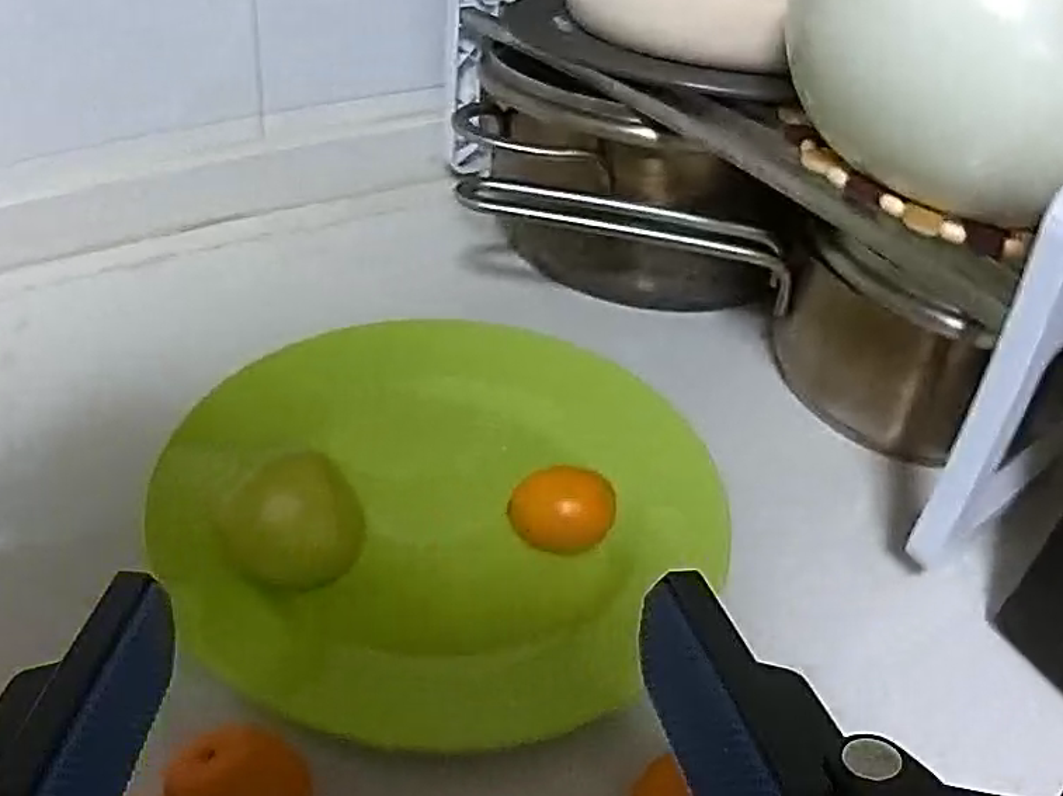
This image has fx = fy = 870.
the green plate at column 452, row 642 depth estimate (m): 0.281
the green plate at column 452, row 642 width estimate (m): 0.212
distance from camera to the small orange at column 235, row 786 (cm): 20.6
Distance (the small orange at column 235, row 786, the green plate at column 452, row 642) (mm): 99
